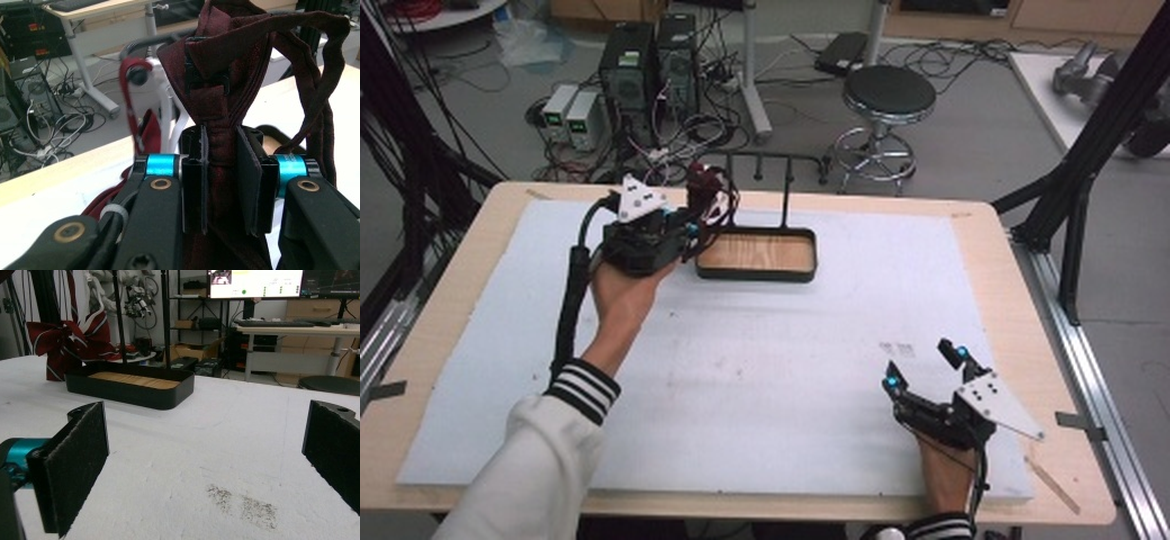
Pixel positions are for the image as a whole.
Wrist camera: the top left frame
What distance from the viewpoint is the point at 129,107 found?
0.19m

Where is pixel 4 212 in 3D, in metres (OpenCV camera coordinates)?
(-0.219, 0.097, 0.322)

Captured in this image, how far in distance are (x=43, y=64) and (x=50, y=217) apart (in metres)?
2.50

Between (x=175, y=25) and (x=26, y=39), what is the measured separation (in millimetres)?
1389

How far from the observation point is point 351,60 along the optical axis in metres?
1.90

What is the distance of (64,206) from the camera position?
0.32 meters

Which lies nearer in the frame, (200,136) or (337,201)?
(337,201)

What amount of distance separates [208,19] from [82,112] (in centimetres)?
166.0

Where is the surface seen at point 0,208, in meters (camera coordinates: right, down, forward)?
(-0.228, 0.094, 0.327)

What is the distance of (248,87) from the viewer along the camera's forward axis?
0.10 m

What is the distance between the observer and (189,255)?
83 mm

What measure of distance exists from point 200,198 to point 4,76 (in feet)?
5.34

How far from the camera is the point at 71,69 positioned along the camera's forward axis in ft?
7.41

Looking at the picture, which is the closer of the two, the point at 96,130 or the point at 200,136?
the point at 200,136

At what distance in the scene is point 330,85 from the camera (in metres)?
0.09

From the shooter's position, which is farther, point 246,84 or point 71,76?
point 71,76

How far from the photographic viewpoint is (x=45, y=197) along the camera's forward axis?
33.1 cm
